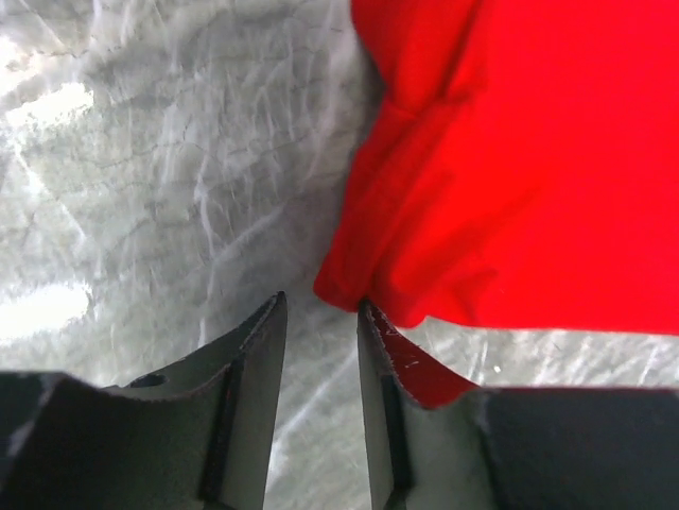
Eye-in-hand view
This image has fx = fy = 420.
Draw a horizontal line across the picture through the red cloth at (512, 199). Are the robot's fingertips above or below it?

Below.

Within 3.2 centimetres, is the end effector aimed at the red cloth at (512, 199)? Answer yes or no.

No.

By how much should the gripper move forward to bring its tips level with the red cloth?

~3.5 centimetres.

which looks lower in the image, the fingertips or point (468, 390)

Point (468, 390).

